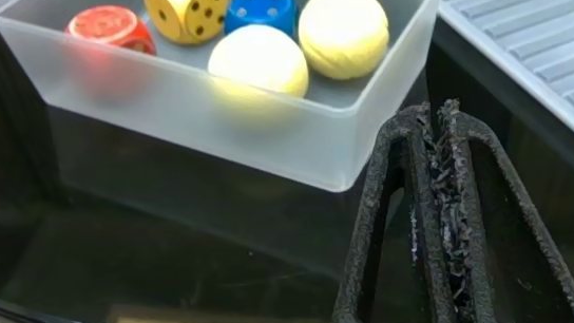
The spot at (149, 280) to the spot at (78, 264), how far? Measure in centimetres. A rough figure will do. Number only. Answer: 4
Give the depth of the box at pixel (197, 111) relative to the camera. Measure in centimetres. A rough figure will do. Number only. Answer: 42
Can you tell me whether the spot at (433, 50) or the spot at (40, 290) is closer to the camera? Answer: spot at (40, 290)
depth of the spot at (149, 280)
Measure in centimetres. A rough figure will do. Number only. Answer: 39
